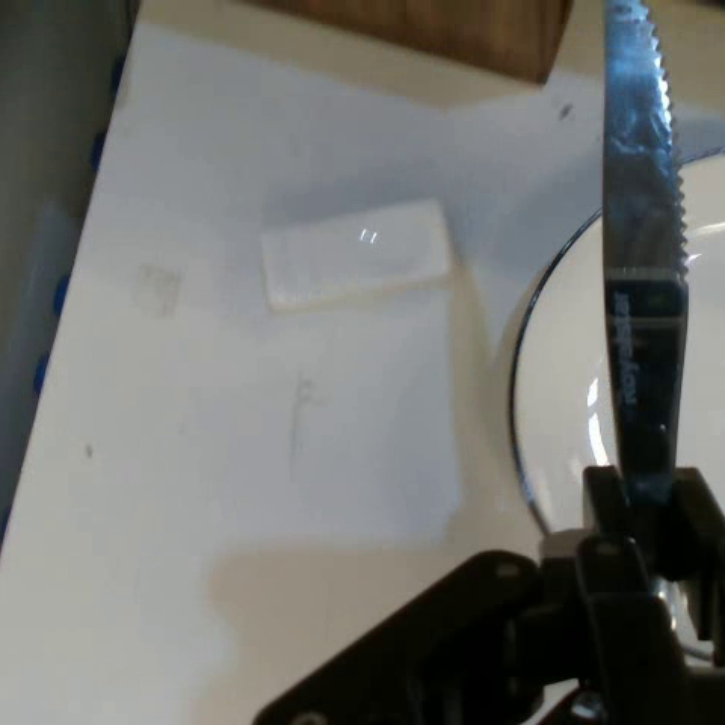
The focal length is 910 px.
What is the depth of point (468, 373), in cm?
36.1
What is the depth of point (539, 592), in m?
0.133
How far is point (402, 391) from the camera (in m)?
0.363
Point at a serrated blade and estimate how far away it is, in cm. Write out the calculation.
Position in the image: (645, 287)
Edges: (603, 252), (683, 250)
Size in pixels = √((683 - 603)² + (252 - 250)²) = 80 px
Actual size ≈ 1.4 cm
Distance from the camera = focal length · actual size / size in pixels = 910 · 1.4 / 80 = 15.9 cm
